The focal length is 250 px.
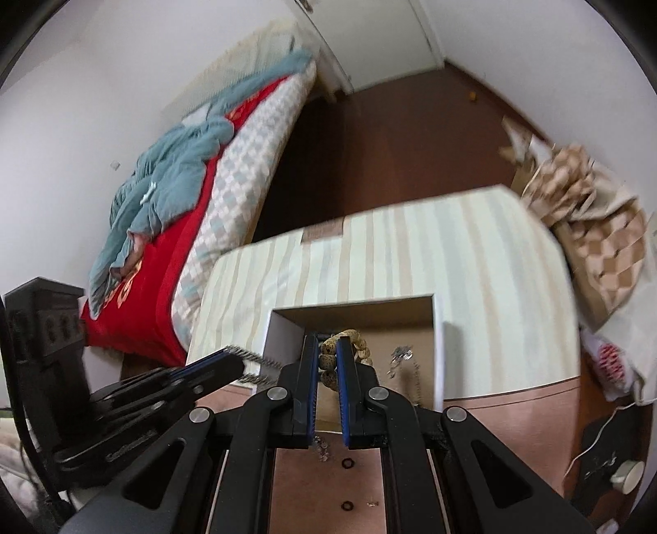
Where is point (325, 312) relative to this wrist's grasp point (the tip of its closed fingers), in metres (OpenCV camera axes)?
(-0.003, -0.002, 0.131)

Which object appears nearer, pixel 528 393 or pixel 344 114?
pixel 528 393

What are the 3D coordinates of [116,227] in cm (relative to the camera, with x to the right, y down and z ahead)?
(-90.8, -22.3, 79.0)

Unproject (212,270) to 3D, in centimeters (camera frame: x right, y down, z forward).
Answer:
(-25.0, -1.8, 51.4)

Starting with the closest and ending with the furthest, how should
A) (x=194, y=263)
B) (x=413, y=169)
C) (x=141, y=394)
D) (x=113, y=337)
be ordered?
(x=141, y=394)
(x=194, y=263)
(x=113, y=337)
(x=413, y=169)

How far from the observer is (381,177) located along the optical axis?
105.8cm

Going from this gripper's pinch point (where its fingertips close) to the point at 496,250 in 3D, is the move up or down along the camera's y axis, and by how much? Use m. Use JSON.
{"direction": "up", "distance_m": 0.070}

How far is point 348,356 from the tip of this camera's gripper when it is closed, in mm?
31

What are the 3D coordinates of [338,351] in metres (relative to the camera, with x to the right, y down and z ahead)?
(0.005, 0.032, 0.107)

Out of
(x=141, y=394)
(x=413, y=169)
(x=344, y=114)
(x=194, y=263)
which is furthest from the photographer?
(x=344, y=114)

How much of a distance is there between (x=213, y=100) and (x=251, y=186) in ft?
5.883

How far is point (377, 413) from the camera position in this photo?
0.071m

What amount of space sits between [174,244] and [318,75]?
1845 mm

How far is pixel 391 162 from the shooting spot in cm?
107.5

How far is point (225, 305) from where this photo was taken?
1.404 ft

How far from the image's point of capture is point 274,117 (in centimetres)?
86.4

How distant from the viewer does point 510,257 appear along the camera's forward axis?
0.771ft

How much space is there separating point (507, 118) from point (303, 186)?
1202 mm

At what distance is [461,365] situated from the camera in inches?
8.58

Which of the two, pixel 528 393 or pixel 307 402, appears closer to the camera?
pixel 307 402

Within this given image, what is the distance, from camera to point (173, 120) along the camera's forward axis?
1.797 metres

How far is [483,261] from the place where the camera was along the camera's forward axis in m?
0.252

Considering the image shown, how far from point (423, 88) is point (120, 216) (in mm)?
1971

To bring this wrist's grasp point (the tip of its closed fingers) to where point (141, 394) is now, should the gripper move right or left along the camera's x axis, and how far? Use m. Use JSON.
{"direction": "left", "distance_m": 0.136}

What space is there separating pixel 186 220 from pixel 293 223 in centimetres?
62.5

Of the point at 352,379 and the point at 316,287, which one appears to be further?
the point at 316,287

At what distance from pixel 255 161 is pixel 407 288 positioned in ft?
2.068
